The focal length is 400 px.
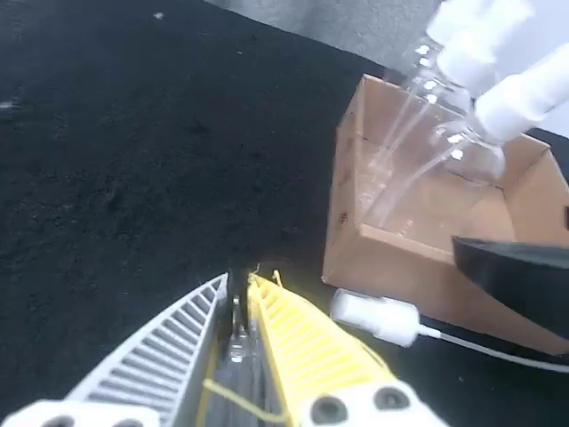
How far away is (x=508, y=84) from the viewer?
0.18 meters

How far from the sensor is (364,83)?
306 millimetres

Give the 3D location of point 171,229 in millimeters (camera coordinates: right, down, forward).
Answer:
(-61, 12, 236)

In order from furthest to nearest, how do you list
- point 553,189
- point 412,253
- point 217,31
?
point 217,31, point 553,189, point 412,253

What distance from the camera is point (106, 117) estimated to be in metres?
0.28

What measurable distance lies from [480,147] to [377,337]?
0.366 ft

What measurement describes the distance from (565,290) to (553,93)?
86 mm

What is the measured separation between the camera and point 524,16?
0.605 feet

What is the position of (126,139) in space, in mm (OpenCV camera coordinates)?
(-100, -47, 272)

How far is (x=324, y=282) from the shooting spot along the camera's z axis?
23.9 centimetres

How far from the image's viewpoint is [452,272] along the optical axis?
0.21m

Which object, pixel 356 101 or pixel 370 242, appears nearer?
pixel 370 242

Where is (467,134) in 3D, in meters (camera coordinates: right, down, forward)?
(0.096, -0.037, 0.204)

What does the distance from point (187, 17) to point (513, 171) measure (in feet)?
1.08

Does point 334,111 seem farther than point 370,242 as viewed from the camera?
Yes

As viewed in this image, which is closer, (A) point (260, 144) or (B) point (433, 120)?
(B) point (433, 120)

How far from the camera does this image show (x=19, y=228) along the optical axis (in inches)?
8.31

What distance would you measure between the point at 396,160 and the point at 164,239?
0.16 metres

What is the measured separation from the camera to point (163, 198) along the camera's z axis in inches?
9.77

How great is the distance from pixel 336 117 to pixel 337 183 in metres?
0.10

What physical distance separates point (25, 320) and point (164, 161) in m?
0.12

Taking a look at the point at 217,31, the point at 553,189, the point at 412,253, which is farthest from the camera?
the point at 217,31

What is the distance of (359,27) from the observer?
55.3 cm
